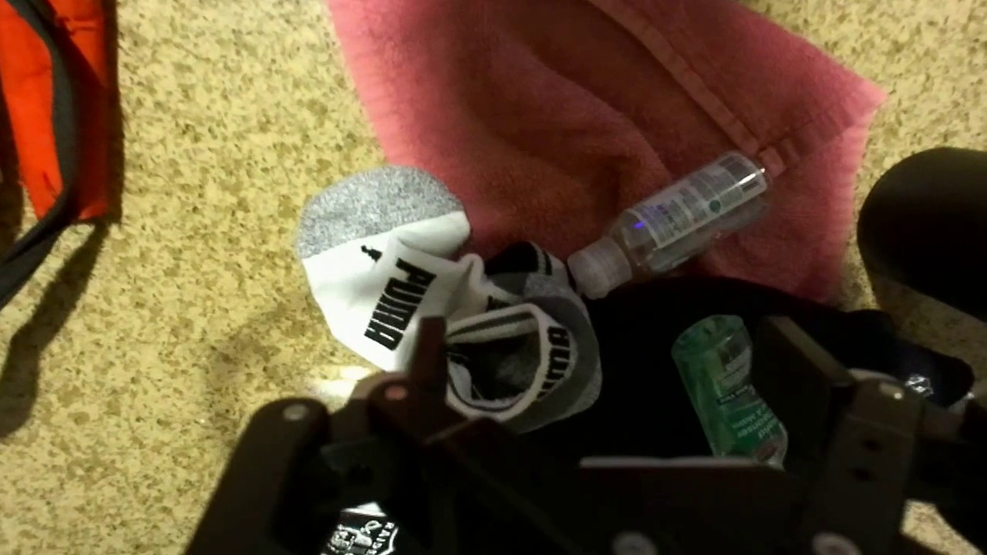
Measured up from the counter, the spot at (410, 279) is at 3.1 centimeters.
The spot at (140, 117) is 0.0 centimeters above the counter.
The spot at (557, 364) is 7.4 centimeters above the counter.
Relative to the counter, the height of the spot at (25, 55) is 2.0 centimeters.
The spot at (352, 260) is 1.6 centimeters above the counter.
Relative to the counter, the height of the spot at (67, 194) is 3.4 centimeters.
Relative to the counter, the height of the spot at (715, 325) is 4.3 centimeters.
